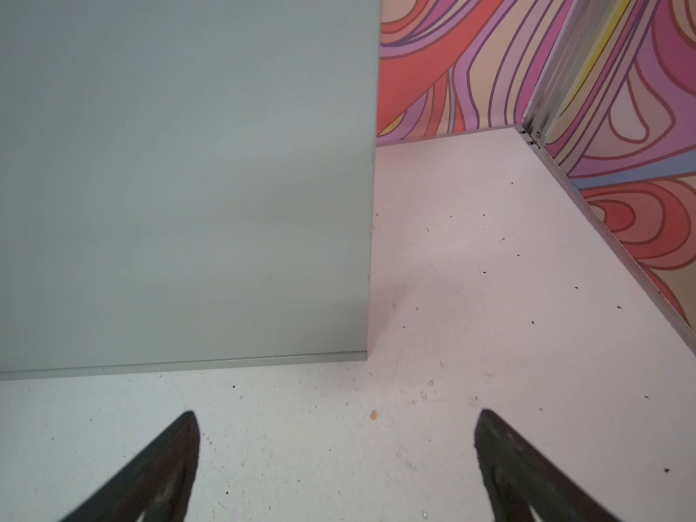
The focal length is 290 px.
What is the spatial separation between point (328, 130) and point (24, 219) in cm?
13.6

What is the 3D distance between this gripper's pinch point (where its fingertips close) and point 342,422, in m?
0.20

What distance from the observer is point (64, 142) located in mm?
96

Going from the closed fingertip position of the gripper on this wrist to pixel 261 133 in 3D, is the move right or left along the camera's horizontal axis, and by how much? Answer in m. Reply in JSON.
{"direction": "left", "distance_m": 0.025}

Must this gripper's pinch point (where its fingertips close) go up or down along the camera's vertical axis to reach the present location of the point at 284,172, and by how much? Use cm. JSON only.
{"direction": "up", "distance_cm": 8.4}

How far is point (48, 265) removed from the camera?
0.14 m

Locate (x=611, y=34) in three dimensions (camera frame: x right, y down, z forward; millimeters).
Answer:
(348, -281, 409)

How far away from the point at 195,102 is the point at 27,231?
0.350ft

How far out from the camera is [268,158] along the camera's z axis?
0.11 m

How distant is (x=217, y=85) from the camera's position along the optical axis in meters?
0.09

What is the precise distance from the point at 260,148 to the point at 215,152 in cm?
1.7

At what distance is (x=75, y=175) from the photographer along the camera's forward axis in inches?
4.18

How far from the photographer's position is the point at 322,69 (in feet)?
0.29

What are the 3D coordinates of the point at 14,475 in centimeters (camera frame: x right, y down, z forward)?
(-31.3, 18.8, 25.4)

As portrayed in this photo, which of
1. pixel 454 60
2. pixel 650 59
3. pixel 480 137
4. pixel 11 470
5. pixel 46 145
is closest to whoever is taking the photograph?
pixel 46 145

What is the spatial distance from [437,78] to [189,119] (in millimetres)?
478

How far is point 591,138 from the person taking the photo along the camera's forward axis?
457mm

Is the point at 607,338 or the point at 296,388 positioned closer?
the point at 296,388

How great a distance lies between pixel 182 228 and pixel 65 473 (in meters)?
0.30

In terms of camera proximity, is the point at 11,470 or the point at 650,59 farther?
the point at 650,59

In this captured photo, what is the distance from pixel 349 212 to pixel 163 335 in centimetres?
18.2

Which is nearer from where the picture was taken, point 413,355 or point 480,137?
point 413,355

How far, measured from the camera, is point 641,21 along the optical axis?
0.37 meters

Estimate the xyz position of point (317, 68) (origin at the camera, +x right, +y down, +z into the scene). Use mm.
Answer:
(-10, -55, 89)

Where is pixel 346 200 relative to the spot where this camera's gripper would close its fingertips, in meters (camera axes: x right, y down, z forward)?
(0.005, -0.076, 0.039)

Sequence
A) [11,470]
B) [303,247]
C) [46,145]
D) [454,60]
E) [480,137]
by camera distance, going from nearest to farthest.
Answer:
1. [46,145]
2. [303,247]
3. [11,470]
4. [454,60]
5. [480,137]

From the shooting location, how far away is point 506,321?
32.4cm
